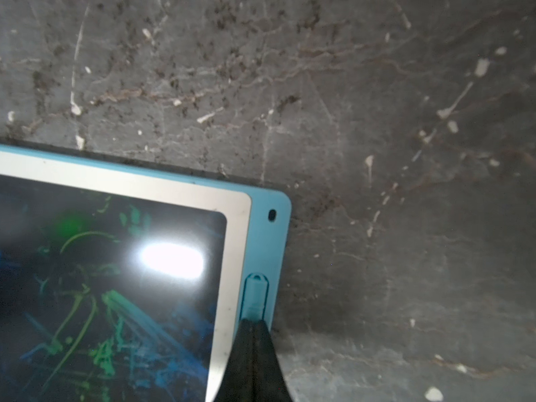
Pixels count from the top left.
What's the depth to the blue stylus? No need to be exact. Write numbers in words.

nine centimetres

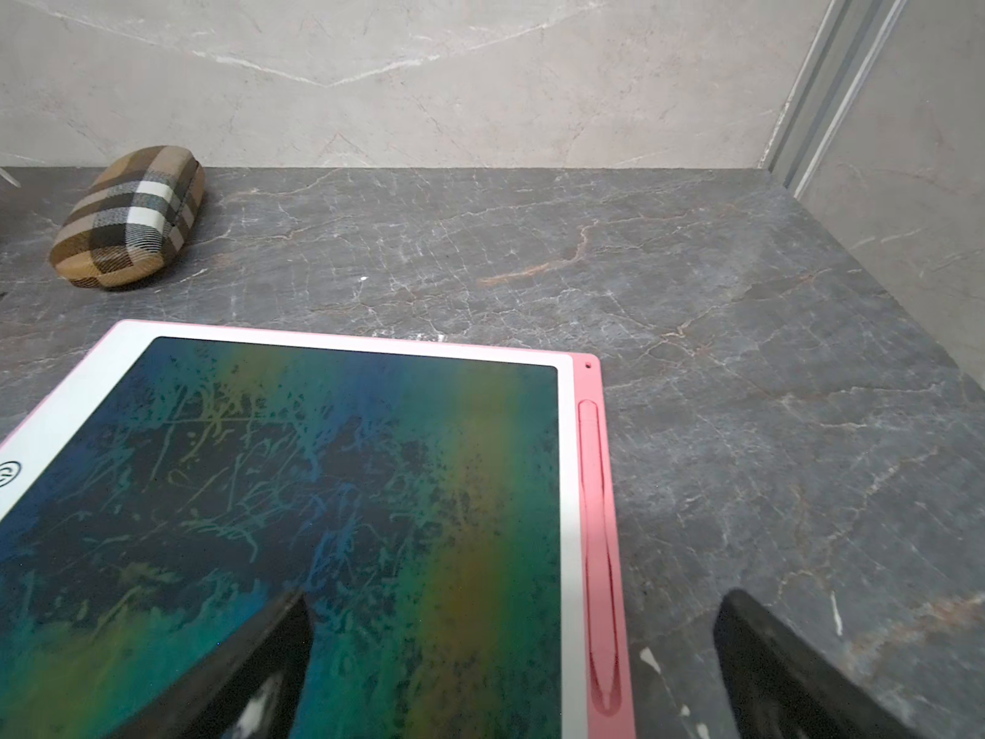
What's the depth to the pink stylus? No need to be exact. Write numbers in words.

eighteen centimetres

